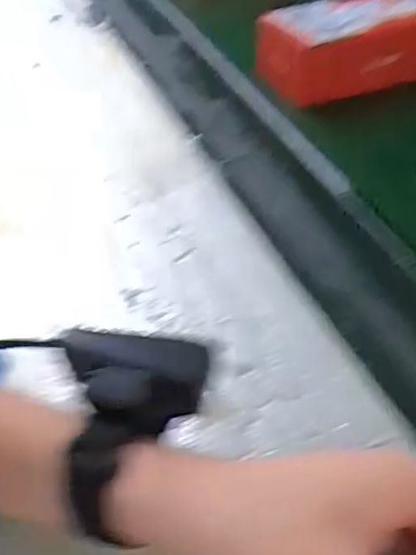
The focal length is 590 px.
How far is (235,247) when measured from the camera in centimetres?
43.5

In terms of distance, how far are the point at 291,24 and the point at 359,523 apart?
51.9 centimetres

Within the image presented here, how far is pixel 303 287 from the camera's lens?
413 mm

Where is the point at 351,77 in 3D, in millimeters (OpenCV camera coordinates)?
(137, -188, 596)

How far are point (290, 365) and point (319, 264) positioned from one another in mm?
94

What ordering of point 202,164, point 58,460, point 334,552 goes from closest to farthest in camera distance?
point 334,552, point 58,460, point 202,164

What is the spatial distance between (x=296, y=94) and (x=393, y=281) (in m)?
0.300

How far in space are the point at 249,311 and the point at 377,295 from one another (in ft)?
0.285

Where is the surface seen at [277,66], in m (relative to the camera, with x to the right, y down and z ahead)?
(0.069, -0.207, 0.621)

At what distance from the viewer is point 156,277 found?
1.401 feet

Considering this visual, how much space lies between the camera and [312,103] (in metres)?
0.618

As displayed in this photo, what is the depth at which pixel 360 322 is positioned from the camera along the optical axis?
382mm

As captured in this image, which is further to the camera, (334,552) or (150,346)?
(150,346)

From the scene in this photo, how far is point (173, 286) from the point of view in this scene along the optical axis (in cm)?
41.7

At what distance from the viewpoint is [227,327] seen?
14.99 inches

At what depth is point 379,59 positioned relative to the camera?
0.582m

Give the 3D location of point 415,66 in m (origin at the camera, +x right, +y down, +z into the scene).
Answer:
(0.203, -0.202, 0.610)

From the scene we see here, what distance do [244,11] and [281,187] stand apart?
65.6 centimetres

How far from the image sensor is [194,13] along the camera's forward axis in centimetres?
103.3

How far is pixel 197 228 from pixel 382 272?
5.58 inches

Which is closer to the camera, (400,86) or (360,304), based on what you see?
(360,304)

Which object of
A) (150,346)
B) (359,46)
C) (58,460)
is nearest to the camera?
(58,460)

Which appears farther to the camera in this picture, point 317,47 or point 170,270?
point 317,47
